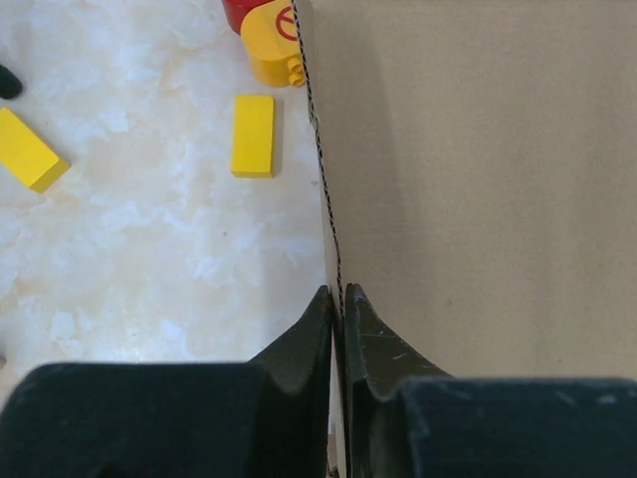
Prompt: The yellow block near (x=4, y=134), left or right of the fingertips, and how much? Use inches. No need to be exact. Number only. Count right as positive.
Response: -8

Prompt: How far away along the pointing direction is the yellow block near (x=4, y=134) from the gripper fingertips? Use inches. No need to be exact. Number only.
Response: 5

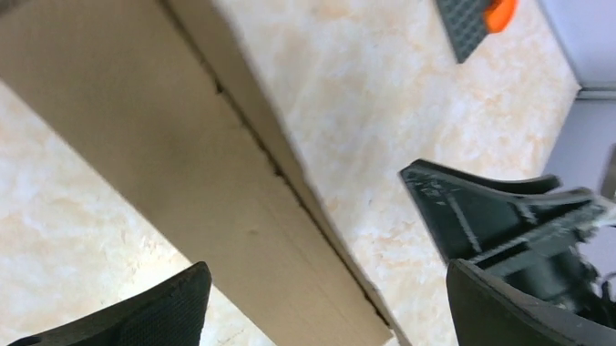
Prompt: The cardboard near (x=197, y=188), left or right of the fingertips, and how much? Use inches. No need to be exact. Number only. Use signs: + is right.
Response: -2

